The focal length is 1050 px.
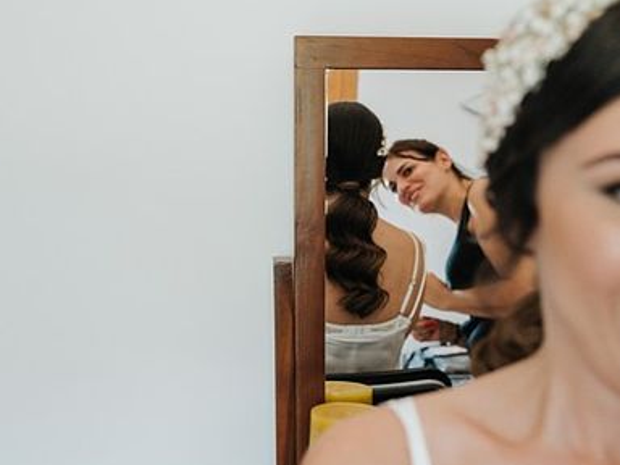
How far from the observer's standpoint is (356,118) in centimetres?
129

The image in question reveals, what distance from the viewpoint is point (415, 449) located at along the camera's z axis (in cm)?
69

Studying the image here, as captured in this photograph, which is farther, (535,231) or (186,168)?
(186,168)

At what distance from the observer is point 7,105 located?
4.53 feet

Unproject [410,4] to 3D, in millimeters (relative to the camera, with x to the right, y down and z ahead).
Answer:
(132, -298, 1372)

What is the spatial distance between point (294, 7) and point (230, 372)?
0.49 m

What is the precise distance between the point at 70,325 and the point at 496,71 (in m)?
0.89

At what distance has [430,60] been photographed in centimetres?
130

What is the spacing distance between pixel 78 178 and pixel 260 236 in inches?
9.9

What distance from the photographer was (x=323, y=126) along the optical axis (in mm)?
1281

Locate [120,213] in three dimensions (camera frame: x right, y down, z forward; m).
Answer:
(-0.25, -0.02, 1.40)

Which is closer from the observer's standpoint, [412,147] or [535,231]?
[535,231]

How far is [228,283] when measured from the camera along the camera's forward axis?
4.62 feet

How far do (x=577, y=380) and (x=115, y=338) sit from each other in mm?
885

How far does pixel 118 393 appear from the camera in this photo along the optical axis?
1423 millimetres

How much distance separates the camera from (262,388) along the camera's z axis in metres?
1.42

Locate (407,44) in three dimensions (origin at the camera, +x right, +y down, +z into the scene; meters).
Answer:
(0.12, -0.23, 1.29)

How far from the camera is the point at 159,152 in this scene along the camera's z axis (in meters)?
1.39

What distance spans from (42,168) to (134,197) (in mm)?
125

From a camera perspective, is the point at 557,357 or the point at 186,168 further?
the point at 186,168

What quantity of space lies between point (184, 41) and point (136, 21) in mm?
67
